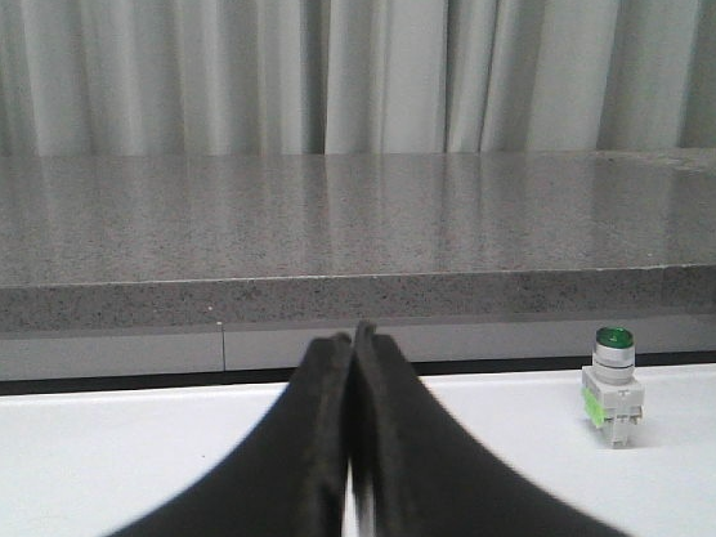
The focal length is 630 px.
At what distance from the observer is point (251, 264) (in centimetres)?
54.8

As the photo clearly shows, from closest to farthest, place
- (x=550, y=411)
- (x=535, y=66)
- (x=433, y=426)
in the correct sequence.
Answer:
(x=433, y=426)
(x=550, y=411)
(x=535, y=66)

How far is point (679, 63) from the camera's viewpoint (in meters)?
1.134

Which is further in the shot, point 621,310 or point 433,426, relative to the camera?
point 621,310

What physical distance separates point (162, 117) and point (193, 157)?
0.310 ft

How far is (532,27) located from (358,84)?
32.6cm

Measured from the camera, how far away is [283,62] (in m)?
1.076

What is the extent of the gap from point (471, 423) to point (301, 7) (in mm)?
806

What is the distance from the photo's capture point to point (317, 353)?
0.112 metres

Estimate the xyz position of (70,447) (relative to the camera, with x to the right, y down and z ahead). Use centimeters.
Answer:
(-20.6, 12.8, 46.2)

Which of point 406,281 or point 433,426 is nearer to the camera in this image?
point 433,426

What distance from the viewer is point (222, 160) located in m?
1.061

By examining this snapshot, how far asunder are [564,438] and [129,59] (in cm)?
91.2

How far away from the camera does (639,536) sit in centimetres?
38.4

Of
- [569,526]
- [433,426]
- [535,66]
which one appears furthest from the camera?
[535,66]

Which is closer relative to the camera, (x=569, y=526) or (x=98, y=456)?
(x=569, y=526)

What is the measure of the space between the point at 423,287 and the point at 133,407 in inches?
9.93

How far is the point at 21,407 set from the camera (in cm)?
51.1

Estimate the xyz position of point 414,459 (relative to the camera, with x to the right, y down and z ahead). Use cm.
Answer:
(0.7, 2.2, 7.6)

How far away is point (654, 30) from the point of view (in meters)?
1.131

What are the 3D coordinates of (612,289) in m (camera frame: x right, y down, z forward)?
(0.215, 0.017, 0.542)

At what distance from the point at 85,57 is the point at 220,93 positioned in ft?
0.774

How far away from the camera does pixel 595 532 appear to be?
61 millimetres
